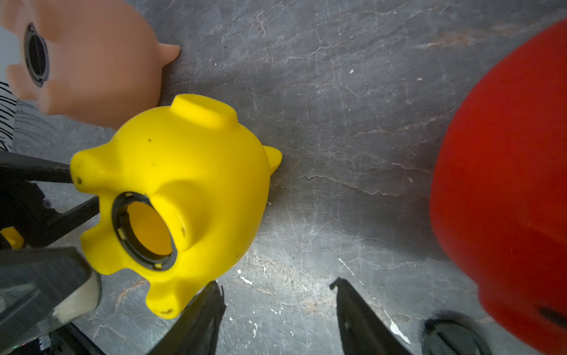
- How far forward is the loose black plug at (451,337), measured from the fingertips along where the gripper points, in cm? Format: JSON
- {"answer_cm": 0.9}
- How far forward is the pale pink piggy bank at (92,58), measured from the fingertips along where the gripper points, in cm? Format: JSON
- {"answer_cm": 11.3}
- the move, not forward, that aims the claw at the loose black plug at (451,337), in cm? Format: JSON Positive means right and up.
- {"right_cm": 11.1, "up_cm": -5.6}
